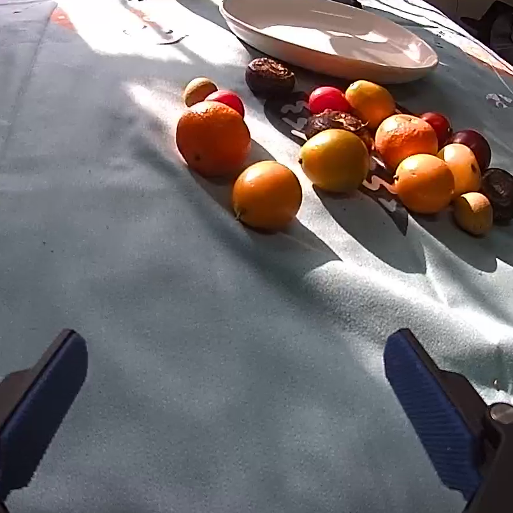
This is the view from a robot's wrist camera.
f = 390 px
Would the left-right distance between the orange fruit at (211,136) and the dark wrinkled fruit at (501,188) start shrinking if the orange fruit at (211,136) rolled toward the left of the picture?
no
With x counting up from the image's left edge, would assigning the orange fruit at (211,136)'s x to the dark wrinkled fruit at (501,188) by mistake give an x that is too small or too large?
too small
